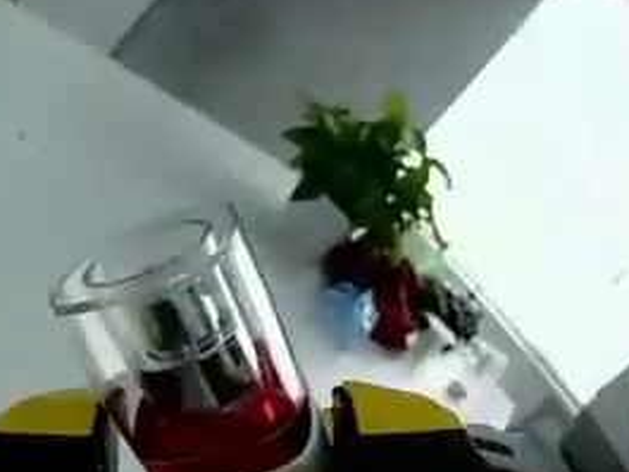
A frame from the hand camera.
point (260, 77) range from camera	2866 millimetres
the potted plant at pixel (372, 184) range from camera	932 millimetres
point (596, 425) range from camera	154 millimetres
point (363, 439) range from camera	85 millimetres
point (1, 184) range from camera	410 millimetres
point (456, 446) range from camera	80 millimetres
